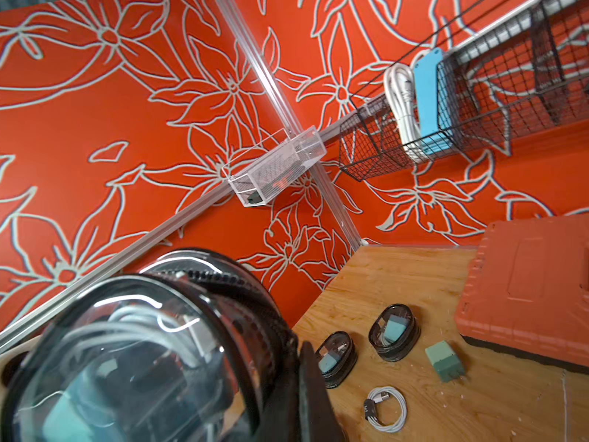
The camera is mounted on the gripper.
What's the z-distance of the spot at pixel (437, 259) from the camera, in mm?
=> 620 millimetres
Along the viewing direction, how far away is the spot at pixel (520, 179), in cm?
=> 47.1 centimetres
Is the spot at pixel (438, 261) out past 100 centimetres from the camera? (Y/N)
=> N
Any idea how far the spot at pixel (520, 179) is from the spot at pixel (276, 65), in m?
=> 0.671 metres
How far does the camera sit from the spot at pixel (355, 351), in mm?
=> 527 millimetres
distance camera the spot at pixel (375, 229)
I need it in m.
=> 0.846 metres
